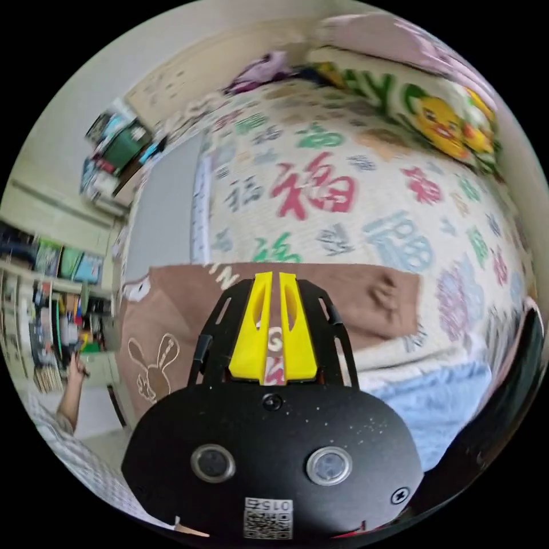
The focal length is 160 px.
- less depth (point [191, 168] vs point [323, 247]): point [323, 247]
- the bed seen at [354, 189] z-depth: 305mm
